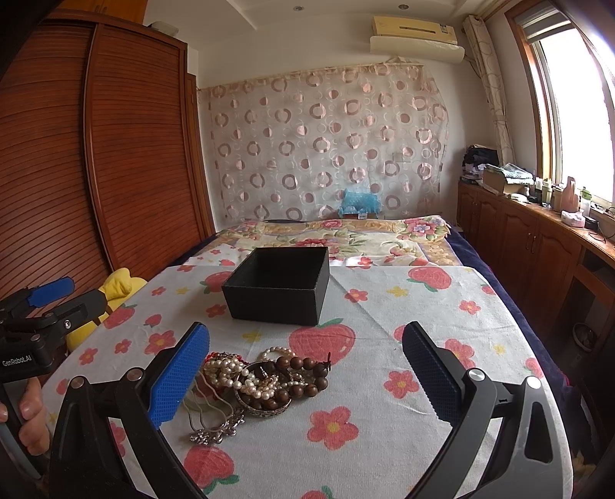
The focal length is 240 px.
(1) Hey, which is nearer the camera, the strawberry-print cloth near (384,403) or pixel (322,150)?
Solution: The strawberry-print cloth near (384,403)
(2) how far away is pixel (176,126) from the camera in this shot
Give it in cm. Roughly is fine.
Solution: Approximately 107 cm
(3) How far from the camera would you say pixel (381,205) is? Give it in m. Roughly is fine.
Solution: Approximately 2.09 m
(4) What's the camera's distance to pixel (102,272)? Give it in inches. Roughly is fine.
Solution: Approximately 28 in
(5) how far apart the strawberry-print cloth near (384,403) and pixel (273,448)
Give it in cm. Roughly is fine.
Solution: Approximately 11 cm
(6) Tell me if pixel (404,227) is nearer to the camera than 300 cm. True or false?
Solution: True
